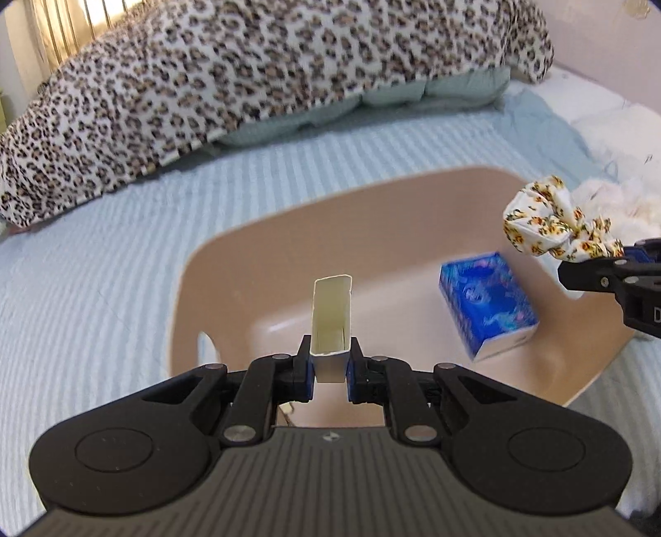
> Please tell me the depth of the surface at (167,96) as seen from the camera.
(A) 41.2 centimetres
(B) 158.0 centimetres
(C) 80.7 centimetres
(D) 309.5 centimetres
A
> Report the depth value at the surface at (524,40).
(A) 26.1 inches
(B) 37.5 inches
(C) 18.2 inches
C
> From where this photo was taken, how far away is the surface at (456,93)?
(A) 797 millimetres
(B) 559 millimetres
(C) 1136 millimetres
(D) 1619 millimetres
B
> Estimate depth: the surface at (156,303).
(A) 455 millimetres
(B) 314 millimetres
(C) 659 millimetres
B
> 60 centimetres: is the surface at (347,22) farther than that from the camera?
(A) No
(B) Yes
A
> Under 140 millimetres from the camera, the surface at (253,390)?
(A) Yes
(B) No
A
